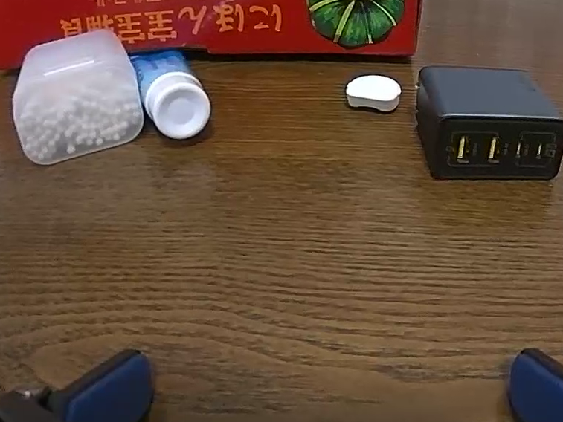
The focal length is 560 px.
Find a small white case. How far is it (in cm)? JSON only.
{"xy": [371, 93], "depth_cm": 27.8}
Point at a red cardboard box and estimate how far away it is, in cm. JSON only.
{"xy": [198, 9], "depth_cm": 31.6}
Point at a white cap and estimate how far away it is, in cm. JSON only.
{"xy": [172, 98], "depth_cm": 24.2}
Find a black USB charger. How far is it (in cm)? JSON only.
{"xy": [488, 131], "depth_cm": 22.1}
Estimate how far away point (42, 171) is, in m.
0.244
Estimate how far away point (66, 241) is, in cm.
20.4
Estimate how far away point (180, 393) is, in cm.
15.1
